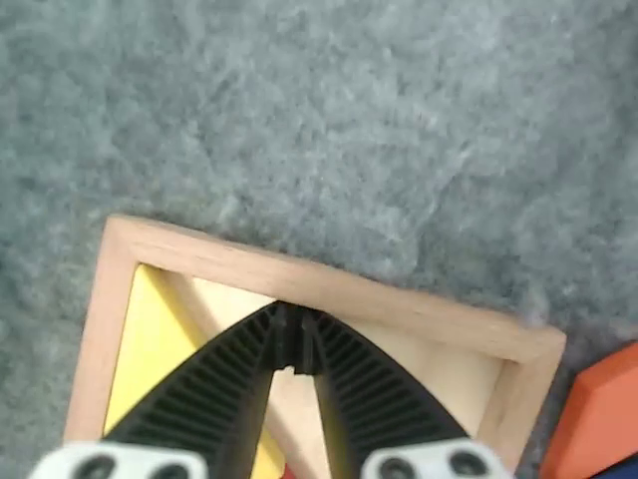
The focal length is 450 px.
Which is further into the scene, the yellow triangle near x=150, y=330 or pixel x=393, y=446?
The yellow triangle near x=150, y=330 lies farther out.
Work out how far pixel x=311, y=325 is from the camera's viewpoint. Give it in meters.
About 0.115 m from the camera.
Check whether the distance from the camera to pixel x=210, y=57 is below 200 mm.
yep
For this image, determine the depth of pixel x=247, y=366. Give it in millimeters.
Depth: 99 mm.
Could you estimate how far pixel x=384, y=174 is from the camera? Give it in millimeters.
Around 119 mm.
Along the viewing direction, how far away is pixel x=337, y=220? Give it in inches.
Pixel x=337, y=220 sits about 4.8 in away.
